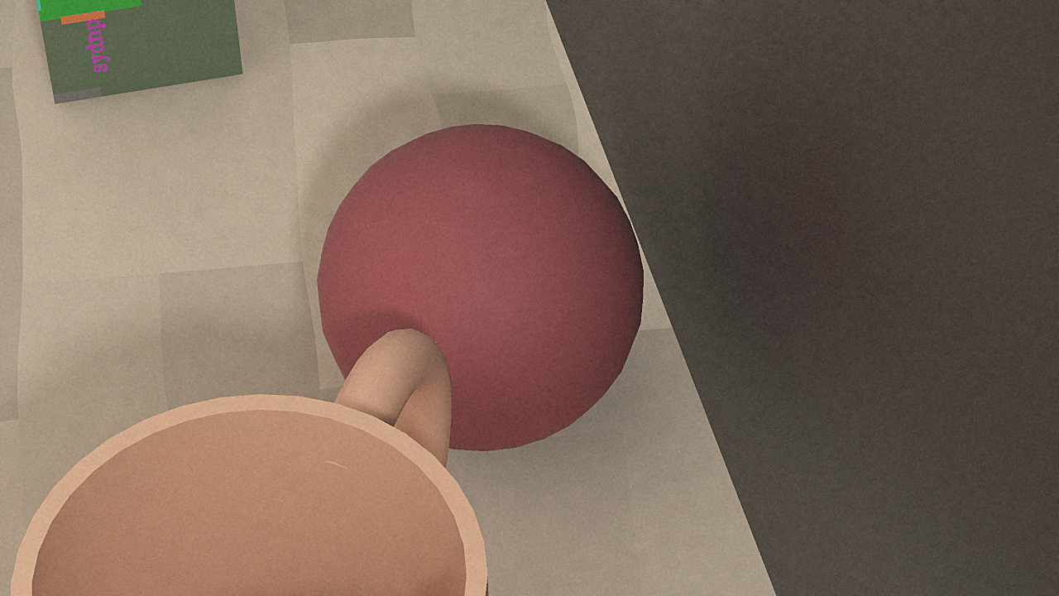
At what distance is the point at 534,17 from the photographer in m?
0.667

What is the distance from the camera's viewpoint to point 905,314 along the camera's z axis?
0.455 m

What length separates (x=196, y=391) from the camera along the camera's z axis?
60.6 cm

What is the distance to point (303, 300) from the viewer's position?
62.0cm

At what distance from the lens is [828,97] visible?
47.1 cm

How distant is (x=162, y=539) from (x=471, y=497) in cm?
8.4

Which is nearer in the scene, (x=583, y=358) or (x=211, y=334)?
(x=583, y=358)

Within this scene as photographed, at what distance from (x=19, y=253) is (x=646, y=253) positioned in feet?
0.386

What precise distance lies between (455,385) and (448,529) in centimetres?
6.7

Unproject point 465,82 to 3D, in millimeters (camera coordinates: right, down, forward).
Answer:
(-13, -42, 656)

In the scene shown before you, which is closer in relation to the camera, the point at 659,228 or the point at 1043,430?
the point at 1043,430

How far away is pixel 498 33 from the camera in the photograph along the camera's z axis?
664 mm

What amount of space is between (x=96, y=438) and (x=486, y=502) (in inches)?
2.81

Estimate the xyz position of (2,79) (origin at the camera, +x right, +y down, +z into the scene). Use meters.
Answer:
(-0.104, -0.043, 0.659)

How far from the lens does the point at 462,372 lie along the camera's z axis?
55.9cm

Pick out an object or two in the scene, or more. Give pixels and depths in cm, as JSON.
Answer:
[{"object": "mug", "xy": [271, 497], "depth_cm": 51.9}]

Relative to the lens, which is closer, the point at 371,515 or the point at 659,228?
the point at 371,515

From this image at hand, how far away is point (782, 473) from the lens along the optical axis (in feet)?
1.803
